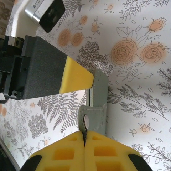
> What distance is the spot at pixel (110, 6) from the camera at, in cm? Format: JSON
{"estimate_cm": 24}
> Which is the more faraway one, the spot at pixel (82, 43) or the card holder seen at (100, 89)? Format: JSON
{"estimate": "spot at pixel (82, 43)"}
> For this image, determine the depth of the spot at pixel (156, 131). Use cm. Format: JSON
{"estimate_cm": 17}
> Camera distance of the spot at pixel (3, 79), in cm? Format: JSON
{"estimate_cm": 14}
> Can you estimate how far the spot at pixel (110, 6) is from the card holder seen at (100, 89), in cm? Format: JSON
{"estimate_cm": 16}
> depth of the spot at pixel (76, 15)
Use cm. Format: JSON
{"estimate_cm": 29}
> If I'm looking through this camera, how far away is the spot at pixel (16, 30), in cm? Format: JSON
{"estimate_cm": 16}
